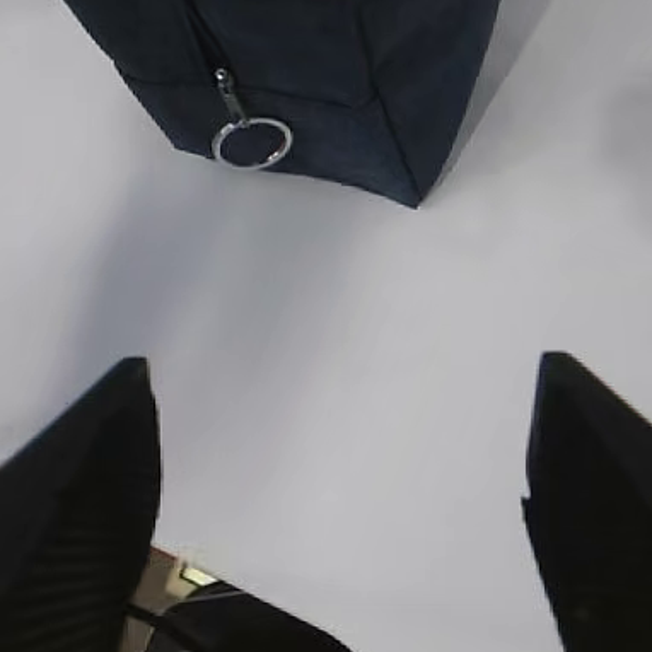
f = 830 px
Determine, in the wrist camera frame, whether the TCP must shift up or down to point straight at the bag @ column 294, row 11.
Answer:
Up
Need depth of the bag @ column 294, row 11 from the camera. Say it as you would aloud.
Answer:
Twenty-four centimetres
